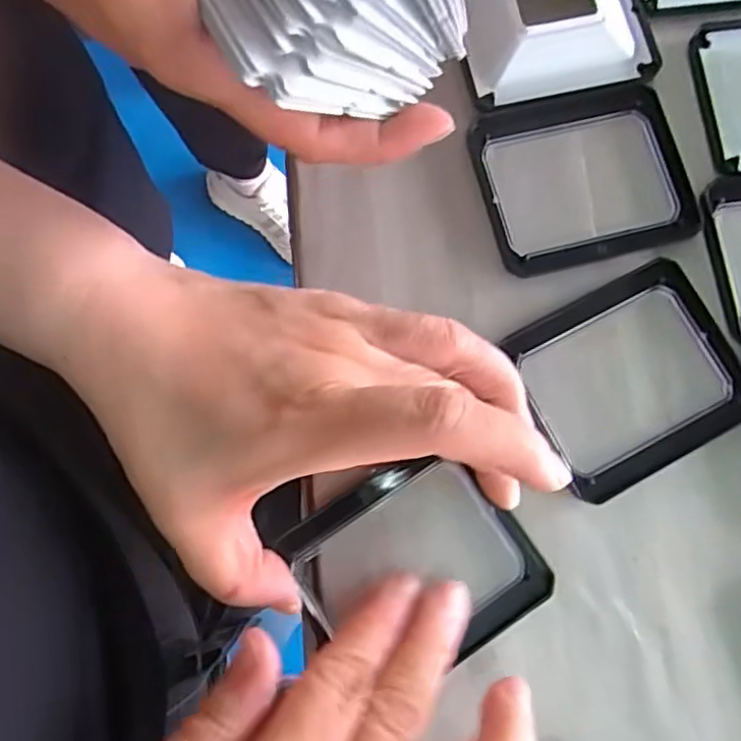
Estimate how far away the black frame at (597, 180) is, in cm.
25.7
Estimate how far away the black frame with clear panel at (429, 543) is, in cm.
22.8
